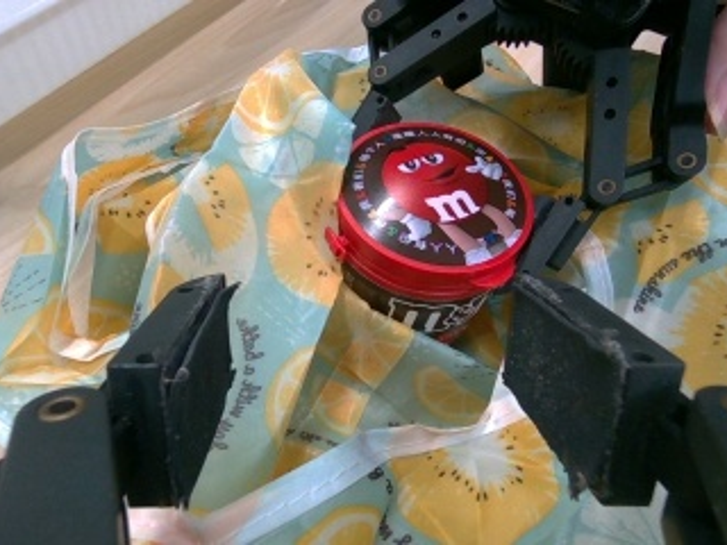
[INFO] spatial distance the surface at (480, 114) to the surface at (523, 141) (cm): 2.0
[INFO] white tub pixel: white tub not found
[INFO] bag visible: yes
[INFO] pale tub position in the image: no pale tub in this image
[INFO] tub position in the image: (432, 223)
